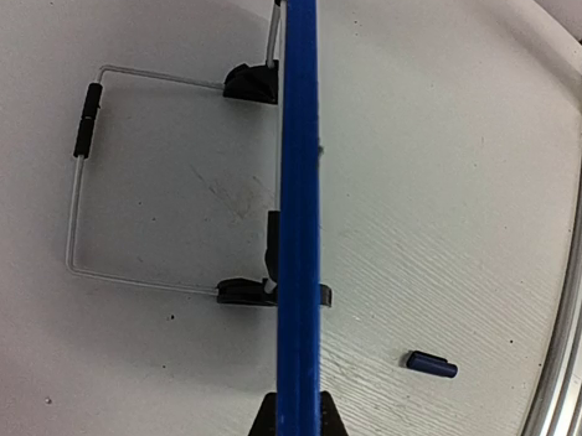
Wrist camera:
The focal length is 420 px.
<question>Is point (94, 276) further back in the scene than point (549, 78)? Write 1 for yes and 0 for no.</question>
<answer>0</answer>
<question>How far is point (520, 113) from where the picture was taken?</question>
<answer>42.5 centimetres.</answer>
<question>I want to know how far point (333, 342) is from the camera.</question>
<answer>28.3 centimetres.</answer>
<question>Does point (556, 181) fall at a range of less than 60 centimetres from the camera? Write 1 for yes and 0 for no.</question>
<answer>1</answer>
<question>Find the distance between point (556, 181) and point (333, 342).</question>
<answer>32.1 centimetres.</answer>
<question>Estimate how far point (94, 276) lies from point (549, 78) in the physical scene.</question>
<answer>57.0 centimetres.</answer>
<question>distance from camera to point (8, 228)?</question>
<answer>24.0 centimetres.</answer>
<question>What's the 3D distance point (8, 228) to point (520, 113)?</question>
<answer>50.5 centimetres.</answer>
